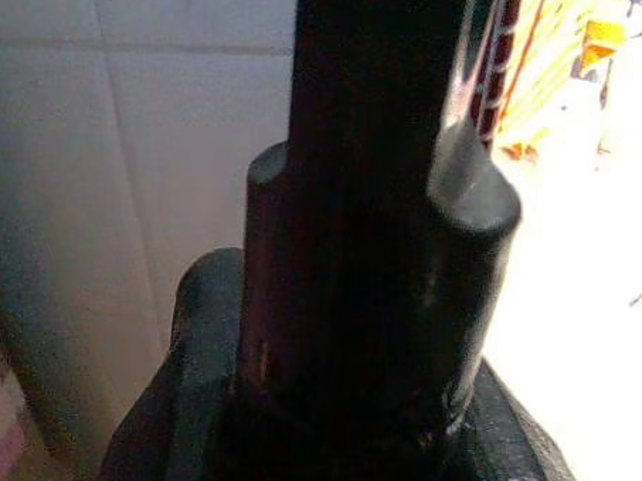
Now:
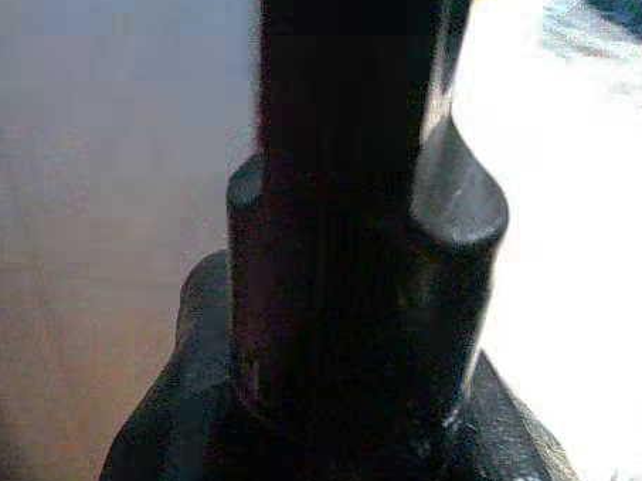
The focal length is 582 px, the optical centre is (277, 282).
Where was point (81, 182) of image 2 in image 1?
[205, 242]
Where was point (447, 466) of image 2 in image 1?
on the gripper
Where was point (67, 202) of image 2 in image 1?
[192, 259]
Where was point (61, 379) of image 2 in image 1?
hidden
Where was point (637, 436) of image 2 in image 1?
out of view
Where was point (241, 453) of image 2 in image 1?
on the gripper
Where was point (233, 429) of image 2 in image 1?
on the gripper
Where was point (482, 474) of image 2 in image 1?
on the gripper
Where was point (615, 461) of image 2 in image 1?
out of view
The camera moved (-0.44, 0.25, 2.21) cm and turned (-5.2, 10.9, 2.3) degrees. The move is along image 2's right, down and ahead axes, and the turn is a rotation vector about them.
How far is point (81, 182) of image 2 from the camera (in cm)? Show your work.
In image 1: (205, 242)
Lens distortion: small
Without the rotation = (205, 242) rotated by (5.2, -10.9, -2.3) degrees = (84, 191)
Disparity in y = 191 - 182 = 9 px, too small to triangulate
Depth by eye ≈ 39.5 cm
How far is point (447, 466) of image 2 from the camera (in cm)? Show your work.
In image 1: it moves with the camera, so can't triangulate
Depth by eye ≈ 6.0 cm
